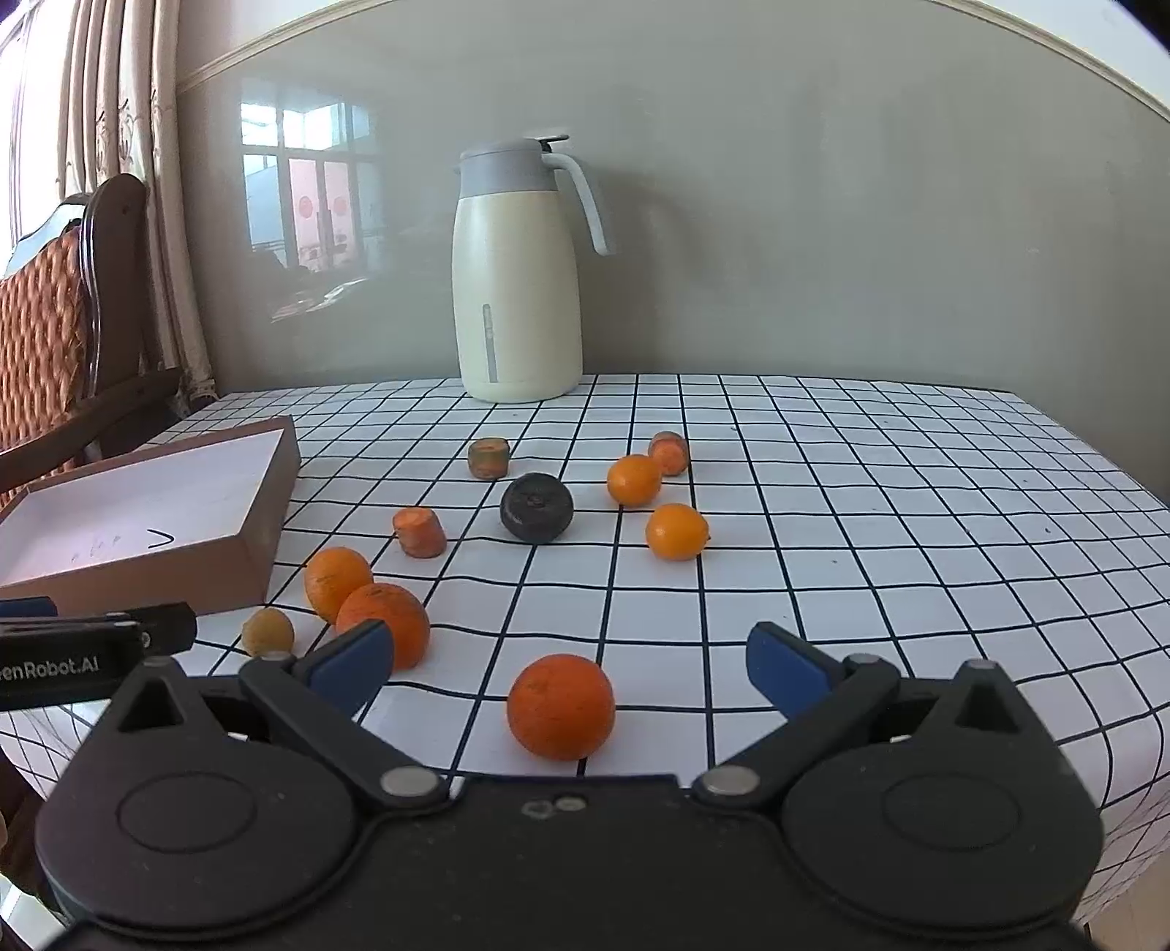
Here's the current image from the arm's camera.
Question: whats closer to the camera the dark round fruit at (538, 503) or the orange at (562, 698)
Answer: the orange

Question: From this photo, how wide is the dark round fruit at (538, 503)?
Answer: 1.6 inches

